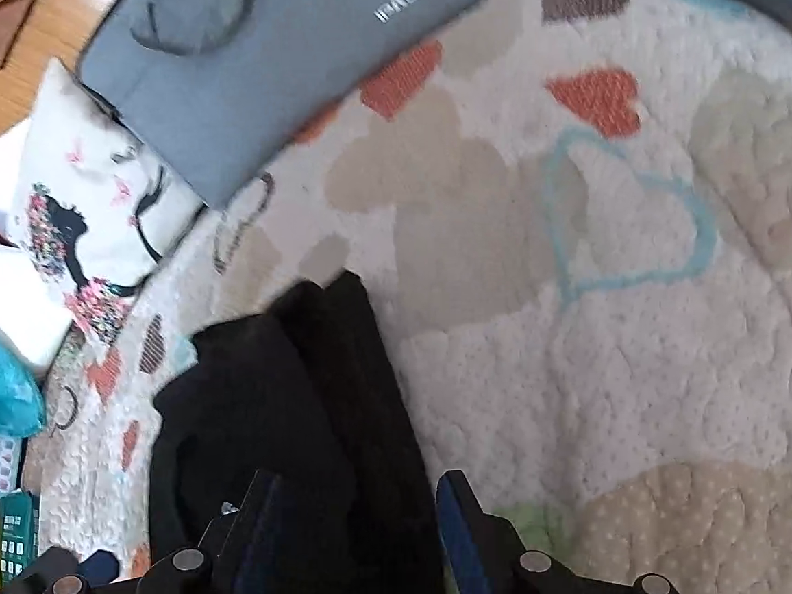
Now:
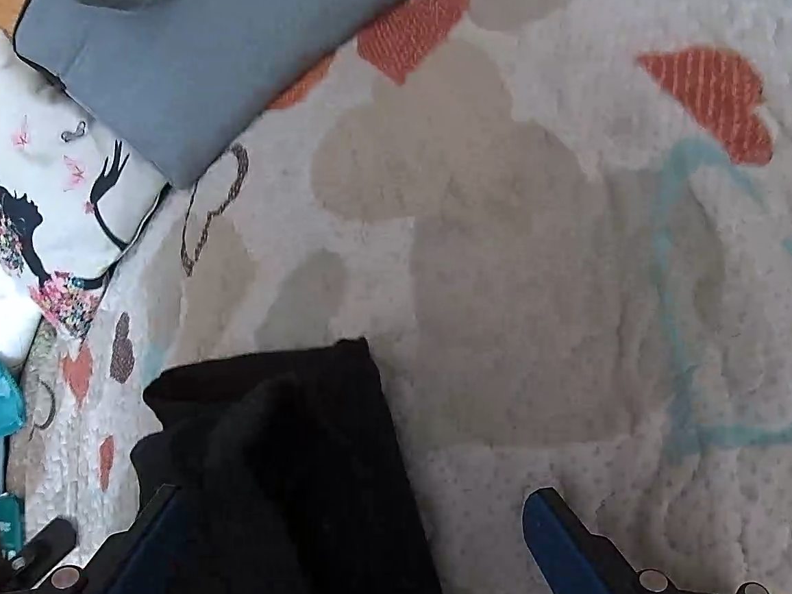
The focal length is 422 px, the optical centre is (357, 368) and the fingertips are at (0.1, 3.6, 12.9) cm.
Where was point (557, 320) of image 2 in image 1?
[485, 249]
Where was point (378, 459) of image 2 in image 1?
[366, 346]
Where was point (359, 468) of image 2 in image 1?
[353, 351]
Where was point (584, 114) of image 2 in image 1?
[508, 126]
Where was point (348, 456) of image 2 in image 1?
[346, 345]
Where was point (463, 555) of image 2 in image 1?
[428, 410]
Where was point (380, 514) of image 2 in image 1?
[368, 381]
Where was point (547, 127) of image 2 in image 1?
[483, 138]
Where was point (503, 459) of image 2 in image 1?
[453, 339]
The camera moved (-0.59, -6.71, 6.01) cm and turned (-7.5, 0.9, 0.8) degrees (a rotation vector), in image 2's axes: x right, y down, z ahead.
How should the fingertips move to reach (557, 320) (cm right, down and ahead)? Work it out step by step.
In image 1: (485, 249)
Lens distortion: significant, but it mostly cancels in the depth
Corrected for the turn = (485, 249) rotated by (7.5, -0.9, -0.8) degrees = (482, 186)
Disparity in y = 186 − 320 = -134 px
Pixels from centre = 186 − 368 = -182 px
Depth = (focal length × move down − pixels from centre × move ahead) / disparity = (422 × (-6.71) − (-182) × 6.01) / (-134) = (-2831.62 − (-1093.82)) / (-134) = -1737.8 / (-134) = 13.0 cm
Right of the camera ≈ 6.7 cm
Down from the camera ≈ -1.6 cm
From the fingertips = (right, down, depth) − fingertips = (6.7, -1.6, 13.0) − (0.1, 3.6, 12.9) = (6.6, -5.2, 0.1) cm
Between the fingers? no
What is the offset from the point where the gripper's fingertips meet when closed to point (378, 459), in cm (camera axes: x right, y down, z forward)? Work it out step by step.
In image 1: (366, 346)
Lens distortion: small
Corrected for the turn = (366, 346) rotated by (7.5, -0.9, -0.8) degrees = (359, 290)
Disparity in y = 290 − 459 = -169 px
Pixels from centre = 290 − 368 = -78 px
Depth = (focal length × move down − pixels from centre × move ahead) / disparity = (422 × (-6.71) − (-78) × 6.01) / (-169) = (-2831.62 − (-468.78)) / (-169) = -2362.84 / (-169) = 14.0 cm
Right of the camera = (x − centre x) × depth / focal length = (378 − 357) × 14.0 / 422 = 0.7 cm
Down from the camera = (y − centre y) × depth / focal length = (459 − 368) × 14.0 / 422 = 3.0 cm
From the fingertips = (right, down, depth) − fingertips = (0.7, 3.0, 14.0) − (0.1, 3.6, 12.9) = (0.6, -0.6, 1.1) cm
Between the fingers? maybe
